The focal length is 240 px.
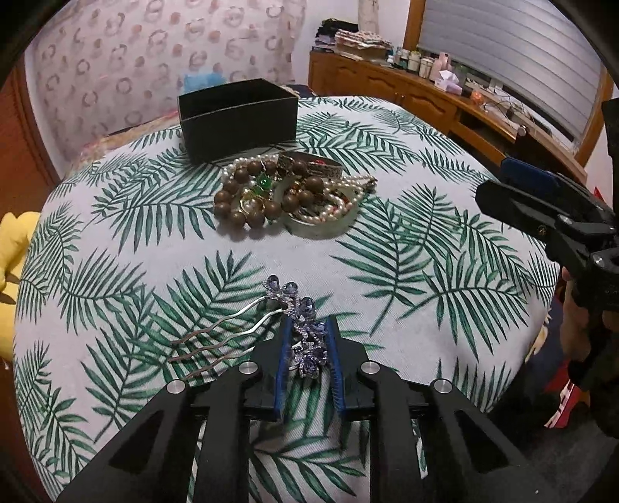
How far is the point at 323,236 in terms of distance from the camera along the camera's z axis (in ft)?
0.590

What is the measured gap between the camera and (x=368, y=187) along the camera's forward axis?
0.211 m

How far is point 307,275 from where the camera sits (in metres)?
0.160

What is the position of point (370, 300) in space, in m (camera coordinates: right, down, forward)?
(0.040, 0.025, 0.153)

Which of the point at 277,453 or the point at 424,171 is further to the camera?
the point at 424,171

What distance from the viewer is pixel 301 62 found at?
1.617 meters

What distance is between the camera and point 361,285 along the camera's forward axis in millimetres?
158

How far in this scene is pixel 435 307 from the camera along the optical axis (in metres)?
0.153

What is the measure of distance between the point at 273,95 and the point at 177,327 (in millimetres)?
298

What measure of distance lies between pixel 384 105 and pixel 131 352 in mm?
538

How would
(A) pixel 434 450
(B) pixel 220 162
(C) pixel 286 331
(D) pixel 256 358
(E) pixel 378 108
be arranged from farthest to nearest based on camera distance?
1. (E) pixel 378 108
2. (B) pixel 220 162
3. (C) pixel 286 331
4. (D) pixel 256 358
5. (A) pixel 434 450

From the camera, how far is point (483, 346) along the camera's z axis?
137 mm

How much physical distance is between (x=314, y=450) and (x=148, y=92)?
2.236 meters

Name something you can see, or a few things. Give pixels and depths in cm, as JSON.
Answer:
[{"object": "comb", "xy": [307, 309], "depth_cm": 13.9}, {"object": "black box", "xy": [238, 120], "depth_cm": 20.6}, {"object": "cloth", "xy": [406, 271], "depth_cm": 16.8}]

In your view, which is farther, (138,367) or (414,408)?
(138,367)

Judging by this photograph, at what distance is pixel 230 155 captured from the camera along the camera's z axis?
0.236m

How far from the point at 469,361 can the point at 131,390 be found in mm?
227

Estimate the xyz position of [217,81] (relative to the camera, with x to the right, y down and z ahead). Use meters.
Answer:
(-0.753, -1.493, 1.421)
